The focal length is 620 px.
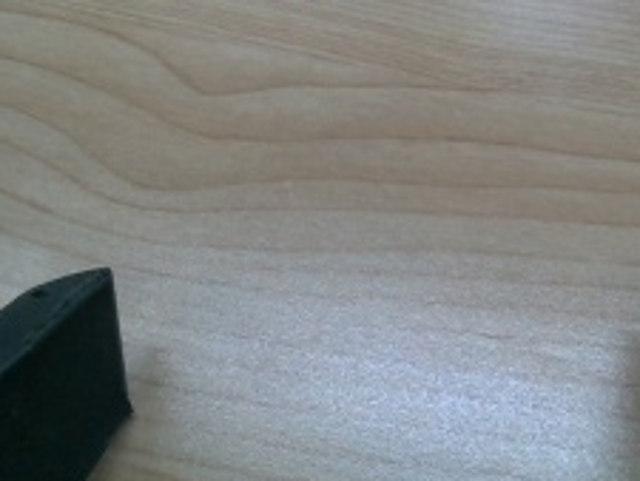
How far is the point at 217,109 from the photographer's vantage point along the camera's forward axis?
127 mm

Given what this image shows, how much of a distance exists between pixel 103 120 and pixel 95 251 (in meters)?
0.030

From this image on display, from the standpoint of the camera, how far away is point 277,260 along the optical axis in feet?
0.362

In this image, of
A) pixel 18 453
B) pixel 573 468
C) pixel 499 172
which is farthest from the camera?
pixel 499 172

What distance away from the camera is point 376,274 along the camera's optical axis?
0.108 m

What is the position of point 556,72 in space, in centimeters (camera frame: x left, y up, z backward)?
(-5.0, 3.5, -12.9)

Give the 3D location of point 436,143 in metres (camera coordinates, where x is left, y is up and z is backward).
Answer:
(-0.023, 0.019, -0.121)

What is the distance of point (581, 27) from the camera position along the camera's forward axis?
0.442 feet

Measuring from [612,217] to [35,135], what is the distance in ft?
0.370

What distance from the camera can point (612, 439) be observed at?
9.3 cm

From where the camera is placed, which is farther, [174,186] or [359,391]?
[174,186]

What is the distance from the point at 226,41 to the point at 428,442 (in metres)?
0.093

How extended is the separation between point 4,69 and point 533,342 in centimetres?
12.1

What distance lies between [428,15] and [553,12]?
2.8 cm

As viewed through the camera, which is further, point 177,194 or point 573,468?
point 177,194

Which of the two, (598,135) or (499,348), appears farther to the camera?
(598,135)

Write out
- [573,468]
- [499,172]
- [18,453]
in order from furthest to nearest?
[499,172] > [573,468] > [18,453]

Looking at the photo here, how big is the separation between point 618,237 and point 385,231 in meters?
0.042

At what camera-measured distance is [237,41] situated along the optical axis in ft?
0.447

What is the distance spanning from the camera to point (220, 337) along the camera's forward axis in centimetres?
10.4

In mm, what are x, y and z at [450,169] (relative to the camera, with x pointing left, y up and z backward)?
(-25, 14, -118)

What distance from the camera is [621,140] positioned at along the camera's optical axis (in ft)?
0.393

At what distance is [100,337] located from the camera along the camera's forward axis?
0.260 feet
